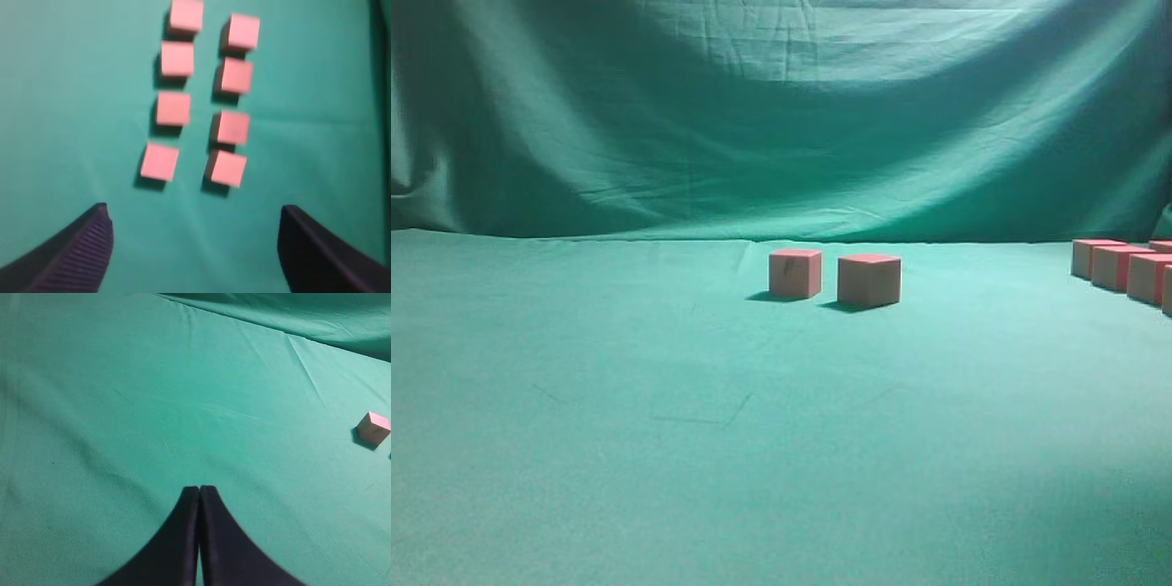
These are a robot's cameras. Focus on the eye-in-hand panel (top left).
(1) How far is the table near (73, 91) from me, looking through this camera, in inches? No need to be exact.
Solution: 11 inches
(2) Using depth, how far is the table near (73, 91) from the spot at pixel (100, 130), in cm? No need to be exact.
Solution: 5 centimetres
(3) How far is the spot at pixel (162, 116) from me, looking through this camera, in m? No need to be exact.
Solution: 0.28 metres
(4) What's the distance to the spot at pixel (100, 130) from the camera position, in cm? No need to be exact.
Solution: 30 centimetres
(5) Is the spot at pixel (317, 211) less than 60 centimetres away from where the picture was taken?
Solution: yep
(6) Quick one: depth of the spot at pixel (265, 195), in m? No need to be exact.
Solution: 0.33 metres
